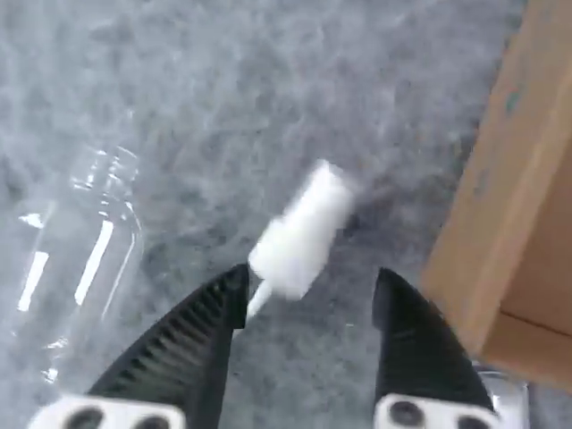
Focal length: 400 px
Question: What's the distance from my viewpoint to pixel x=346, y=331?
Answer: 15.7 cm.

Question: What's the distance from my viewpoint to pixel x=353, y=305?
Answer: 15.5 cm.

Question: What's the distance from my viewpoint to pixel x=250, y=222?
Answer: 15.8 cm.

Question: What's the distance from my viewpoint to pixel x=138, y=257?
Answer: 16.7 cm.

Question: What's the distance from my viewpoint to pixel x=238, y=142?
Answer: 15.5 cm.

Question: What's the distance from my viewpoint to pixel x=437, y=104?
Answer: 14.3 cm.

